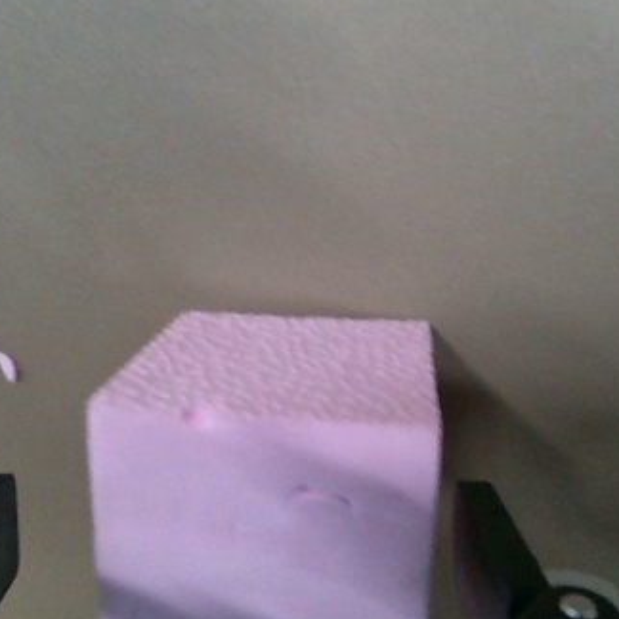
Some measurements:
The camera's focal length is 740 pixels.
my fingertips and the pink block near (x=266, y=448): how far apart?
Approx. 58 millimetres
